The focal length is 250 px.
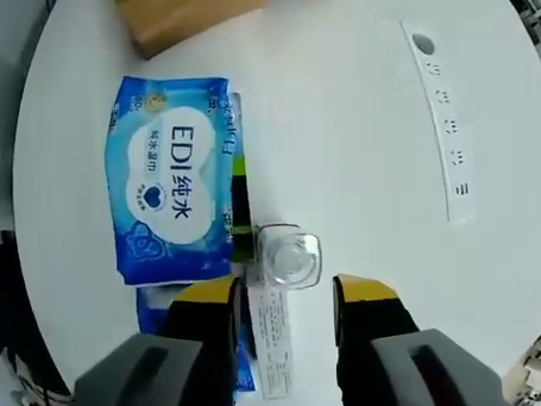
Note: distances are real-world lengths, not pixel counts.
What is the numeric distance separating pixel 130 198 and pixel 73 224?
118 mm

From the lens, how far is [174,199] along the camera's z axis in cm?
18.7

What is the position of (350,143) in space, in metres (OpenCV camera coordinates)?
(0.081, -0.060, 0.241)

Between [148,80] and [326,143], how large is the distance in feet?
0.587

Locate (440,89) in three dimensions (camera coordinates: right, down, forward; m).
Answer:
(0.228, -0.144, 0.254)

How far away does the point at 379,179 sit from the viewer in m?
0.244

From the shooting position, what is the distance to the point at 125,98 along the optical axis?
181mm

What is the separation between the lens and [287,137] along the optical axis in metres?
0.236

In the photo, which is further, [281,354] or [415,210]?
[415,210]

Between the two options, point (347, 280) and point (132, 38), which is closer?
point (347, 280)

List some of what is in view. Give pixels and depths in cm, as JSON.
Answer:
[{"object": "glossy round white table", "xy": [356, 101], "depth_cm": 24.2}]

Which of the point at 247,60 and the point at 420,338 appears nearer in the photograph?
the point at 420,338

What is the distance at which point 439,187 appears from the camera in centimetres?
25.1

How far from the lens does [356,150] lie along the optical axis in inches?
9.53

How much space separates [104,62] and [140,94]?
0.118 metres

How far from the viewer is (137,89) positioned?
0.593ft

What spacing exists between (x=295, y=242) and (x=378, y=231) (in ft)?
0.513

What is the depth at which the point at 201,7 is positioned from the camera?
0.618 ft
